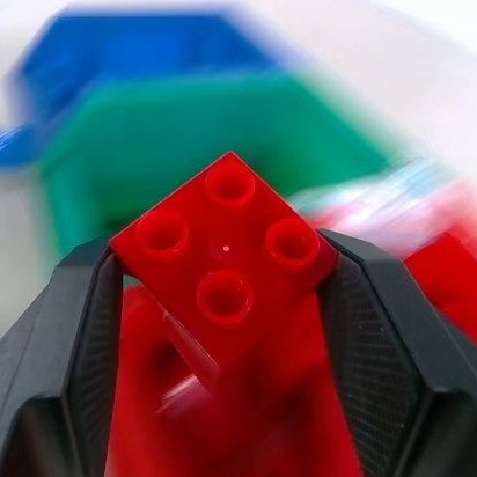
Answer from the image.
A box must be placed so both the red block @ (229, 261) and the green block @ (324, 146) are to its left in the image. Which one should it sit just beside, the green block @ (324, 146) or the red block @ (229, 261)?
The green block.
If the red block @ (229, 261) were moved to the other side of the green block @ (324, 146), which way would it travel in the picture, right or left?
Right.
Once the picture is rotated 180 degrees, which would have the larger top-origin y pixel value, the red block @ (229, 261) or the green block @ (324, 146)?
The green block.
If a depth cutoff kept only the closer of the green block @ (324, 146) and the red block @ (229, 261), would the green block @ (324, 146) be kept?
No.
